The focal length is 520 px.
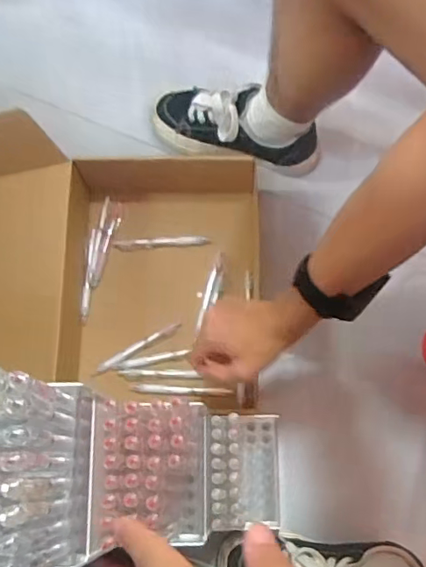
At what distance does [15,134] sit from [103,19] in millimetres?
291

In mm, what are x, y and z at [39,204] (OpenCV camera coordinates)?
(-256, -110, 822)

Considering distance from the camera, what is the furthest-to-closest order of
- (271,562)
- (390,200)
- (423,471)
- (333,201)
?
1. (333,201)
2. (423,471)
3. (390,200)
4. (271,562)

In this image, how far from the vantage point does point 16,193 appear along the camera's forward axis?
81.7 cm

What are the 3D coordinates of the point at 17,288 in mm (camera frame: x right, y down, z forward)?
(-309, 14, 858)

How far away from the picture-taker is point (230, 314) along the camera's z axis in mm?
549

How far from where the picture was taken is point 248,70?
0.902 meters

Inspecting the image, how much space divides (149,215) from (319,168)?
271mm

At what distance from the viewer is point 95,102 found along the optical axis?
35.23 inches

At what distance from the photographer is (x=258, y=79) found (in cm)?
89.4

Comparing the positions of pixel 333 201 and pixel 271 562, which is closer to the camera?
pixel 271 562

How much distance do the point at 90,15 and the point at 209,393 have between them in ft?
2.149

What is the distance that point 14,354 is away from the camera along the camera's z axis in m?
0.859

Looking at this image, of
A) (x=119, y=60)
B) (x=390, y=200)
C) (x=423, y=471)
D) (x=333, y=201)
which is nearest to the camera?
(x=390, y=200)

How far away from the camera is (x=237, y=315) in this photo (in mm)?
548

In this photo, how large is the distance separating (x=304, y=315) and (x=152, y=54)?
0.572 meters

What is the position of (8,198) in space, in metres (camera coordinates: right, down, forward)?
(-0.299, -0.118, 0.820)

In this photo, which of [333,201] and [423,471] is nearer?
[423,471]

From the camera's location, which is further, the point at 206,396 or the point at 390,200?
the point at 206,396

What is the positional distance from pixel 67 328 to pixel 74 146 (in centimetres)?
28.8

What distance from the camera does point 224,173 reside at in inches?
30.92

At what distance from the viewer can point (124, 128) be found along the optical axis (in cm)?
88.6

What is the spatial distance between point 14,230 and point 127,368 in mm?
285
